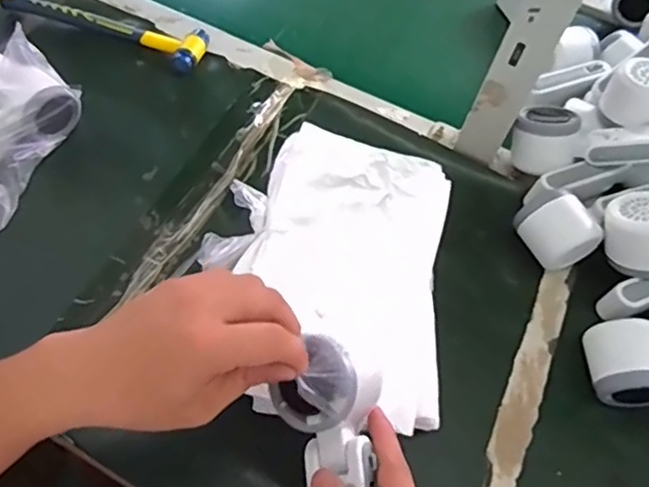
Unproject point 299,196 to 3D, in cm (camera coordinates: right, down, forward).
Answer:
(-2.2, -4.0, 50.2)

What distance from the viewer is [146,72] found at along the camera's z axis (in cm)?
62.9

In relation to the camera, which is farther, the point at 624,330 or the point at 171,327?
the point at 624,330

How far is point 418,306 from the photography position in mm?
480

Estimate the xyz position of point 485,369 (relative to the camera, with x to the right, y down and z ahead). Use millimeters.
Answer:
(129, 101, 505)

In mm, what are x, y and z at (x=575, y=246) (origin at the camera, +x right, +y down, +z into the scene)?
(209, 1, 521)

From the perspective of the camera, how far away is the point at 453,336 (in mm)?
509

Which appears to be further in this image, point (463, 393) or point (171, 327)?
point (463, 393)

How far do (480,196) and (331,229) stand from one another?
0.18 metres

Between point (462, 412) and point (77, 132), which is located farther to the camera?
point (77, 132)

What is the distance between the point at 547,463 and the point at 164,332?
1.067ft

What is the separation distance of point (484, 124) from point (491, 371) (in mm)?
226

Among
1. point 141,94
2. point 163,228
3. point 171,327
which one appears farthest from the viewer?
point 141,94

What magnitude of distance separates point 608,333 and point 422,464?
7.08 inches

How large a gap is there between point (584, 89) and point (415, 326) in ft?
1.16

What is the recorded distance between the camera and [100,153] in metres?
0.57

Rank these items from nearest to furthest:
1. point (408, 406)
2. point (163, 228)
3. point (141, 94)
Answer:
point (408, 406), point (163, 228), point (141, 94)

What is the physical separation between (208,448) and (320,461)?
11.0 cm

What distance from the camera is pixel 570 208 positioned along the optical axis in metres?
0.53

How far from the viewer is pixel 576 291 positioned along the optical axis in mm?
558

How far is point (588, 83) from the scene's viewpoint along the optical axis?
0.65 meters

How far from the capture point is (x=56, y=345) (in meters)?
0.33

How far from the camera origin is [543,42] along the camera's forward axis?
0.49 m
